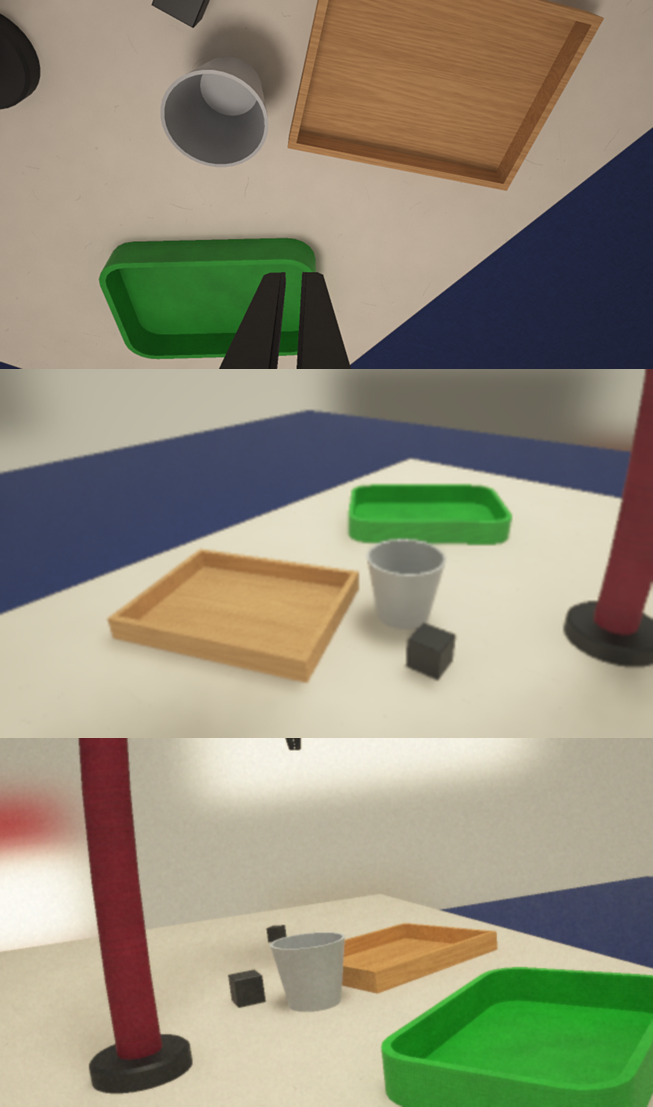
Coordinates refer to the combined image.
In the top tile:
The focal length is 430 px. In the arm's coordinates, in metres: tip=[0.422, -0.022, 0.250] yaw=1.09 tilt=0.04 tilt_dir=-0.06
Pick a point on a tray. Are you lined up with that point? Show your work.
Tray: pixel (436, 83)
Going straight down, the gripper lands at: (307, 37)
Error right in the image ≈ 0.121 m
Error up in the image ≈ -0.043 m
Image right, in the arm's axes = (cos(yaw), sin(yaw)) = (cos(1.09), sin(1.09)) = (0.462, 0.887)
Image up, in the arm's axes = (-sin(yaw), cos(yaw)) = (-0.887, 0.462)
Move = error right × image right + error up × image up = 0.121 × (0.462, 0.887) + (-0.043) × (-0.887, 0.462) = (0.094, 0.087) m
Target = tip + move = (0.422, -0.022) + (0.094, 0.087) = (0.516, 0.065) m
Length of the move = √(0.094² + 0.087²) = 0.128 m
Lined up (within 0.02 m)? 0.128 ≥ 0.02, so no
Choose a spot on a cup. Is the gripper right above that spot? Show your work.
Cup: pixel (217, 113)
Going straight down, the gripper lands at: (307, 37)
Error right in the image ≈ -0.089 m
Error up in the image ≈ -0.070 m
Image right, in the arm's axes = (cos(yaw), sin(yaw)) = (cos(1.09), sin(1.09)) = (0.462, 0.887)
Image up, in the arm's axes = (-sin(yaw), cos(yaw)) = (-0.887, 0.462)
Move = error right × image right + error up × image up = -0.089 × (0.462, 0.887) + (-0.070) × (-0.887, 0.462) = (0.021, -0.111) m
Target = tip + move = (0.422, -0.022) + (0.021, -0.111) = (0.443, -0.133) m
Length of the move = √(0.021² + (-0.111)²) = 0.113 m
Lined up (within 0.02 m)? 0.113 ≥ 0.02, so no
